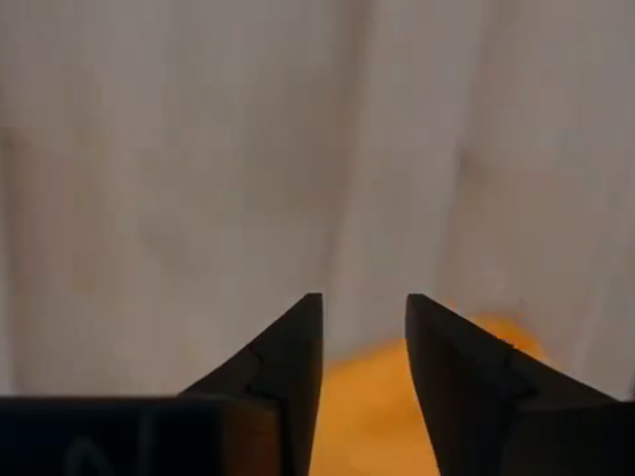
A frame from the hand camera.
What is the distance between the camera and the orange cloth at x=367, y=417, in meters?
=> Approximately 0.218m.
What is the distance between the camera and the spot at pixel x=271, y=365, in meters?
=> Approximately 0.066m.
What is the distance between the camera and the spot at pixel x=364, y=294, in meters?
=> Approximately 0.201m.
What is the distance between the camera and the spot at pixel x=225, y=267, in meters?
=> Approximately 0.189m.
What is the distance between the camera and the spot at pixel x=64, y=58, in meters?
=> Approximately 0.160m.
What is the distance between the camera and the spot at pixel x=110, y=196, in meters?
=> Approximately 0.175m.
